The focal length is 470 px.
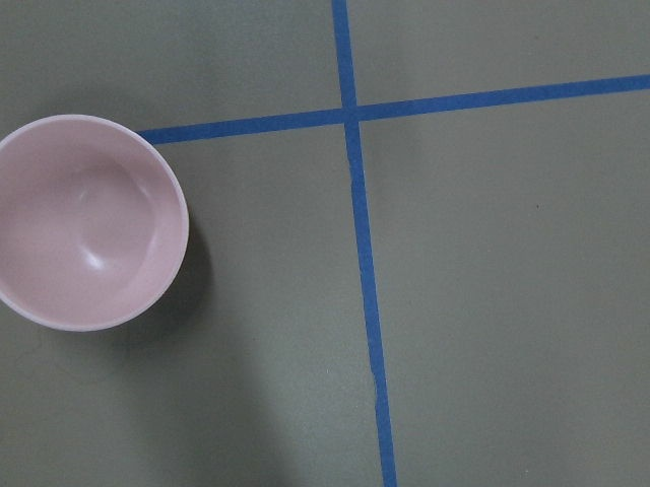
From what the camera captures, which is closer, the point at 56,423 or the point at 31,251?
the point at 31,251

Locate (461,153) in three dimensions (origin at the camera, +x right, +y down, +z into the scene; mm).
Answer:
(96, -62, 329)

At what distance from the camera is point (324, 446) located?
0.343 meters

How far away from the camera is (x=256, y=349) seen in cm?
33.3

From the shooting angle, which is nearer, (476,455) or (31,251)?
(31,251)

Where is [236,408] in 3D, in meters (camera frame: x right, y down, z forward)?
(-0.064, 0.120, 0.336)

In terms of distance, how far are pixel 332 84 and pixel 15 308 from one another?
0.239 metres

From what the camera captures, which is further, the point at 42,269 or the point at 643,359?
the point at 643,359

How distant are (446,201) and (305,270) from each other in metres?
0.111

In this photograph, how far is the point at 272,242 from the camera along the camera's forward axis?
32.6cm

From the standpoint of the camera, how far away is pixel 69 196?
0.312 metres

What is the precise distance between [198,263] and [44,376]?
0.134m

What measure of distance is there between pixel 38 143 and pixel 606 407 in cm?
43.0

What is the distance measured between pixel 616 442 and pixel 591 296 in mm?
117

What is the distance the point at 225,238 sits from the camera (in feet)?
1.064

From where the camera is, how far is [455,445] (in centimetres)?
34.9

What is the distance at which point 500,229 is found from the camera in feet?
1.099

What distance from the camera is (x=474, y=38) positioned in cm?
32.2

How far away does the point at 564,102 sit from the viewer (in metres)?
0.330

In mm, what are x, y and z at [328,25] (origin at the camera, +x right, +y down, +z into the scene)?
(2, -146, 315)

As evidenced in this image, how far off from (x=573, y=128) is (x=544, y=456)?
0.244 m
